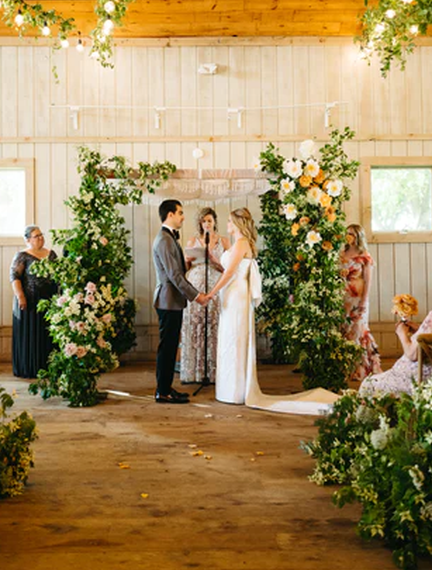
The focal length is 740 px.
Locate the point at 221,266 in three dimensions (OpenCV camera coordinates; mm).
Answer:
(52, -173, 6926)

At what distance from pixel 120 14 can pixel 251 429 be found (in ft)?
10.3

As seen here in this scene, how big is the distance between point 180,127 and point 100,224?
2690 mm

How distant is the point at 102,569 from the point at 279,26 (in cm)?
677

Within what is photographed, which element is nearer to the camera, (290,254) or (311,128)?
(290,254)

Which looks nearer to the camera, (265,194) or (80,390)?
(80,390)

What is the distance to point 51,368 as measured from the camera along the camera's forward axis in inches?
241

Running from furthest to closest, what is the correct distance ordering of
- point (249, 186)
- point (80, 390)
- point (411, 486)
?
point (249, 186) > point (80, 390) > point (411, 486)

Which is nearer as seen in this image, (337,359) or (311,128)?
(337,359)

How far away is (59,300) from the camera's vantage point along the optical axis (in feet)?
19.9

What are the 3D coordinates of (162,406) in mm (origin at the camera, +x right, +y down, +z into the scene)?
(-429, 962, 6078)

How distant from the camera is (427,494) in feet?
10.1

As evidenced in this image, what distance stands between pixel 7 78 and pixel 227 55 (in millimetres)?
2554

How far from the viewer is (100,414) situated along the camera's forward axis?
577 centimetres

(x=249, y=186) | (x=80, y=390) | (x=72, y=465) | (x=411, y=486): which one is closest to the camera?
(x=411, y=486)

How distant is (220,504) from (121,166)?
3.66m

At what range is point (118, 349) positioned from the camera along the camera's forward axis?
7603 millimetres

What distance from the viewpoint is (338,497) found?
3300mm

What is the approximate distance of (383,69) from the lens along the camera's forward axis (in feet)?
21.8

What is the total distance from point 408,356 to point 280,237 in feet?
11.1

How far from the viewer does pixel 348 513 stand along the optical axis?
3.66 meters

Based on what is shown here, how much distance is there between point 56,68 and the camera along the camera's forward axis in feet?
27.7

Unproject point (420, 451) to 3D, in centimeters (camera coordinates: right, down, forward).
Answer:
(83, 67, 312)
